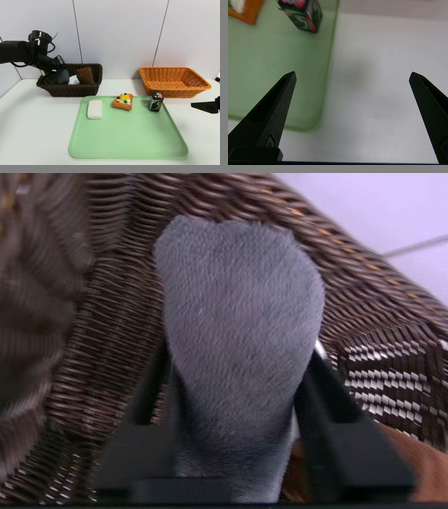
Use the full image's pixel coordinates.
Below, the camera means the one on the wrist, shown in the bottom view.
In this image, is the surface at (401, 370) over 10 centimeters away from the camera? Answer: Yes.
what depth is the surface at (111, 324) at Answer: 20.0 centimeters.
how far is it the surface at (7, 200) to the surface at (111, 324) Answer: 11.1 centimeters.
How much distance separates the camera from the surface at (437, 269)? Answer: 18.1 centimeters.
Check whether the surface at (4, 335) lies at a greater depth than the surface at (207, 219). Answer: No.
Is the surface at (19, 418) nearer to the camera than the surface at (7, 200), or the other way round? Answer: The surface at (7, 200).
